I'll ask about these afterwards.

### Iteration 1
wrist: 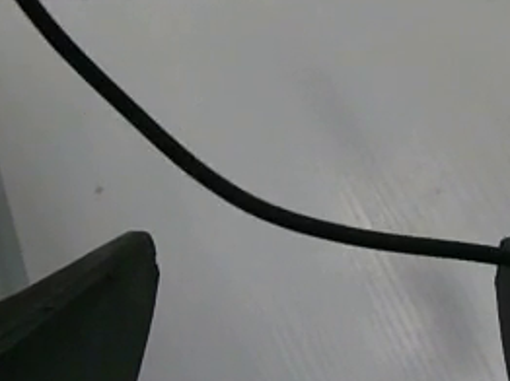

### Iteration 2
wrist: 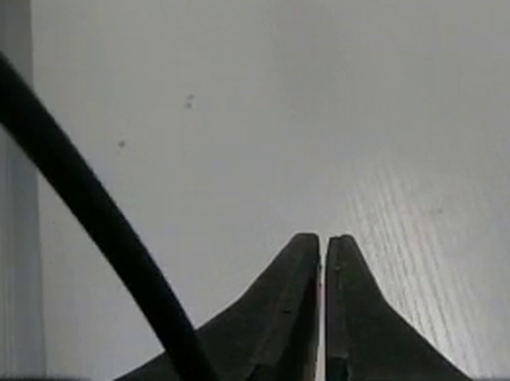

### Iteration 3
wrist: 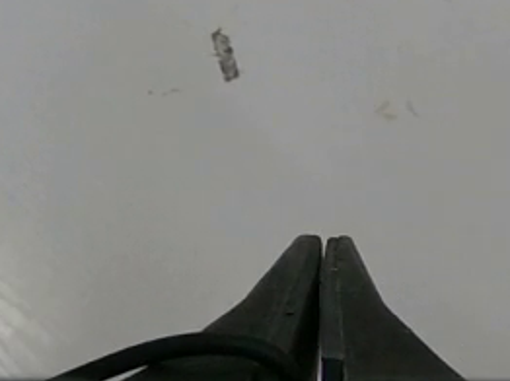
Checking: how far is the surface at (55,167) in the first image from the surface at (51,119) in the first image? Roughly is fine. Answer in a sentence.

The surface at (51,119) in the first image lies at a distance from the surface at (55,167) in the first image of about 31mm.

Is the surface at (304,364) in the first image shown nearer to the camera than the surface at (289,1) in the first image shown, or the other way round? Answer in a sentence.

In the depth comparison of the surface at (289,1) in the first image shown and the surface at (304,364) in the first image shown, the closer one is the surface at (304,364) in the first image shown.

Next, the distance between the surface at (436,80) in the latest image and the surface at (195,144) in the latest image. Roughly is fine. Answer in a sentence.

Taking depth into account, the surface at (436,80) in the latest image and the surface at (195,144) in the latest image are 157mm apart.

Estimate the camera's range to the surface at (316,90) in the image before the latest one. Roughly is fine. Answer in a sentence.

The z-distance from the camera to the surface at (316,90) in the image before the latest one is 387mm.

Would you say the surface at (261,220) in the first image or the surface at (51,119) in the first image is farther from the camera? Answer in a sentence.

Depth comparison of the surface at (261,220) in the first image and the surface at (51,119) in the first image: the farther is the surface at (51,119) in the first image.

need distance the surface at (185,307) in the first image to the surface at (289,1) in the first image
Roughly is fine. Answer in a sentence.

The surface at (185,307) in the first image and the surface at (289,1) in the first image are 172mm apart.

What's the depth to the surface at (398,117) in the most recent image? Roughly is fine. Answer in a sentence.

From where the picture was taken, the surface at (398,117) in the most recent image is about 443mm away.

